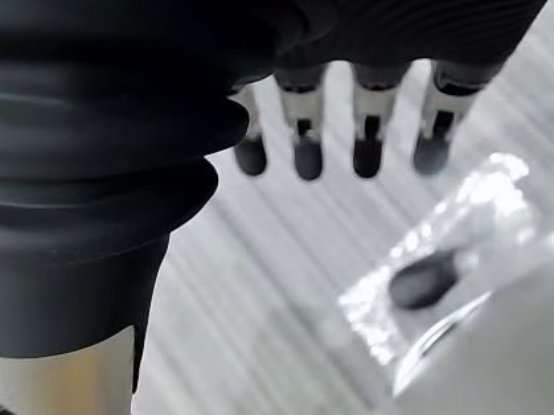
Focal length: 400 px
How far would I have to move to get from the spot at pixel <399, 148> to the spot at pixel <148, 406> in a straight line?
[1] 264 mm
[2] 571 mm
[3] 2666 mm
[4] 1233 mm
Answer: 2
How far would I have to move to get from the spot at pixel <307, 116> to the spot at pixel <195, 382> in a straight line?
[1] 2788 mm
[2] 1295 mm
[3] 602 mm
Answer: 3
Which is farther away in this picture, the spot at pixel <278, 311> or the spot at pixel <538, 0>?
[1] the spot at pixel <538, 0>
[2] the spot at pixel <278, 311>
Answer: 2
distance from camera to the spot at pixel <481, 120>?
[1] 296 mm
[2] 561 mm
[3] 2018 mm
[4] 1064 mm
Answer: 2
